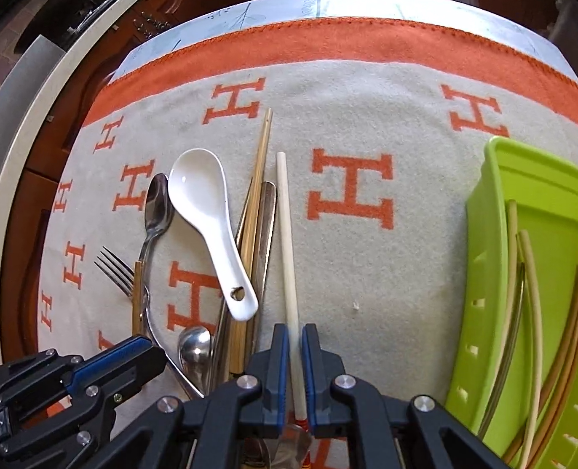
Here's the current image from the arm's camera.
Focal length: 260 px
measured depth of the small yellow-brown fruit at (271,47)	not visible
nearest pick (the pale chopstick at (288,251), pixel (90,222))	the pale chopstick at (288,251)
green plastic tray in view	1
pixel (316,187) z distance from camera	14.2 cm
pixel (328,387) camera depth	7.1 cm
